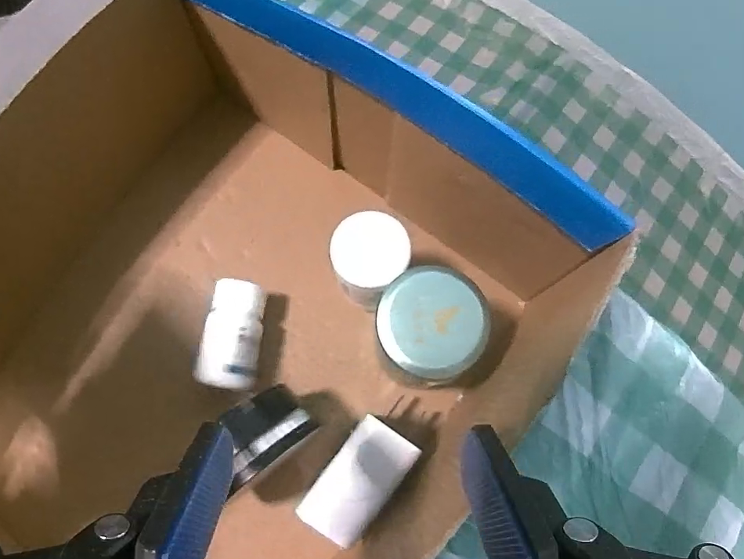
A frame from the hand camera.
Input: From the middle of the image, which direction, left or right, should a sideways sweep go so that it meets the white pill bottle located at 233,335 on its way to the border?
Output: Left.
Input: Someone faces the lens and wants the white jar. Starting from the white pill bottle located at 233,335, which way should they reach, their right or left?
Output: Left.
